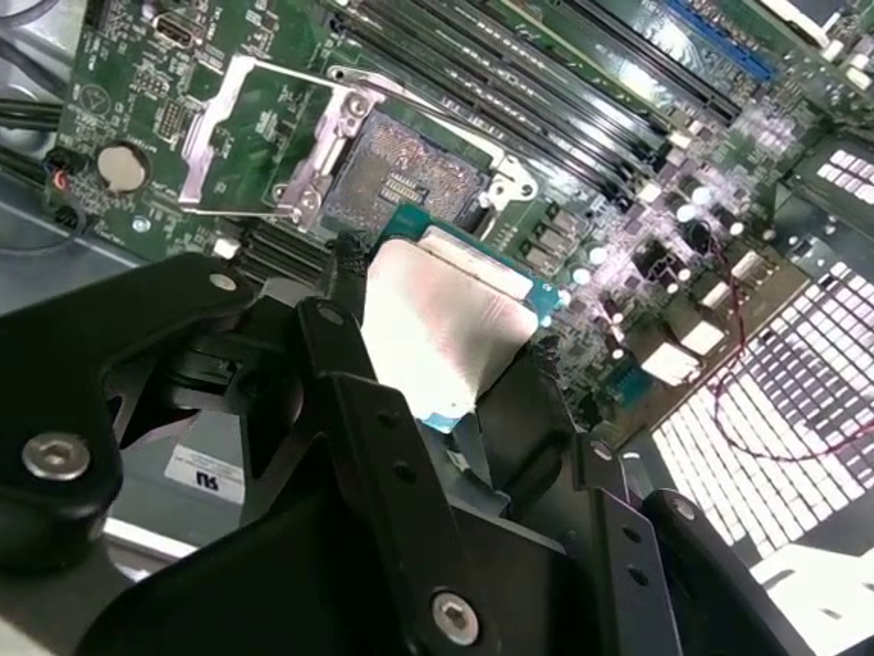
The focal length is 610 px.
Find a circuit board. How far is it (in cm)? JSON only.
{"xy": [572, 133], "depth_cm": 25.3}
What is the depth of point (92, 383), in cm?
7.1
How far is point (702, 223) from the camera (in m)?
0.26
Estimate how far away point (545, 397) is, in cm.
13.5
